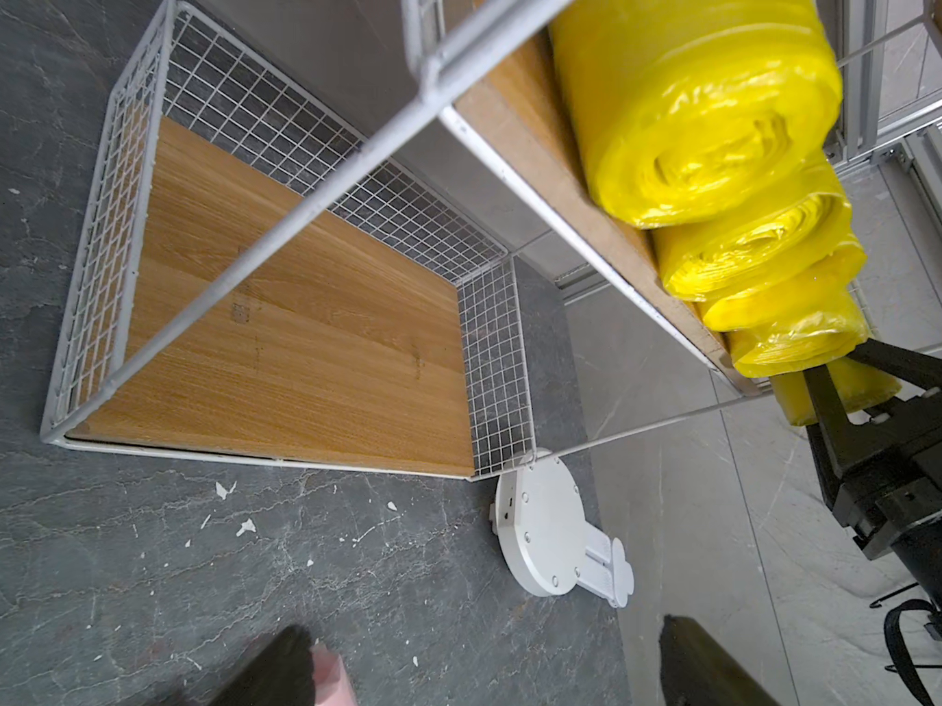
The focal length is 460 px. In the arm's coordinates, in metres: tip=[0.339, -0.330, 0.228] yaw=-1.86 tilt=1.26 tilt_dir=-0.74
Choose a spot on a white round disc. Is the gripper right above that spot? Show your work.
White round disc: at (539, 526)
Where the gripper would land: (108, 680)
Gap right in the image ≈ 0.275 m
Gap up in the image ≈ 0.118 m
Image right, in the arm's axes = (cos(yaw), sin(yaw)) = (cos(-1.86), sin(-1.86)) = (-0.285, -0.958)
Image up, in the arm's axes = (-sin(yaw), cos(yaw)) = (0.958, -0.285)
Move = gap right × image right + gap up × image up = 0.275 × (-0.285, -0.958) + 0.118 × (0.958, -0.285) = (0.035, -0.297) m
Goal = tip + move = (0.339, -0.330) + (0.035, -0.297) = (0.374, -0.627) m
Distance to move = √(0.035² + (-0.297)²) = 0.299 m
Lined up (within 0.02 m)? 0.299 ≥ 0.02, so no
